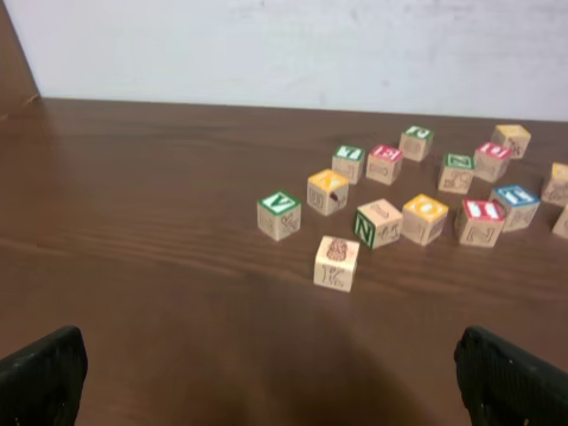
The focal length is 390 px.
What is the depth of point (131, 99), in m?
0.646
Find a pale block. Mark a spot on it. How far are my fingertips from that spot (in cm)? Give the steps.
Where the fingertips would meet: pixel (263, 349), depth ≈ 9.5 cm
Pale block: pixel (326, 183), depth ≈ 37.8 cm
Forward = object depth - fingertip depth = 37.8 - 9.5 = 28.3 cm
Right of the fingertips ≈ 5.9 cm
Down from the fingertips ≈ -6.2 cm
Total distance = √(forward² + right² + down²) = √(28.3² + 5.9² + (-6.2)²) = 29.6 cm
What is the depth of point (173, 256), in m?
0.347
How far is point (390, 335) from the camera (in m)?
0.277
